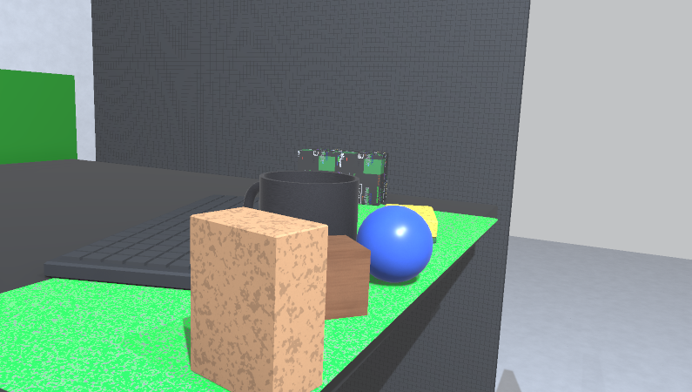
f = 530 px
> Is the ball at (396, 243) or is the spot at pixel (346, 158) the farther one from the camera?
The spot at pixel (346, 158)
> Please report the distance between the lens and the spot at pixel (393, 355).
About 1096 millimeters
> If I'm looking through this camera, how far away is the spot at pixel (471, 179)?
About 984 millimeters
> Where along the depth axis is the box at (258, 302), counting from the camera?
About 255 millimeters
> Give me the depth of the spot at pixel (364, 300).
About 385 millimeters
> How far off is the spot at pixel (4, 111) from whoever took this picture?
About 1135 millimeters
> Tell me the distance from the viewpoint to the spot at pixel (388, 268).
About 437 millimeters
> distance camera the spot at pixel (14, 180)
About 928 millimeters
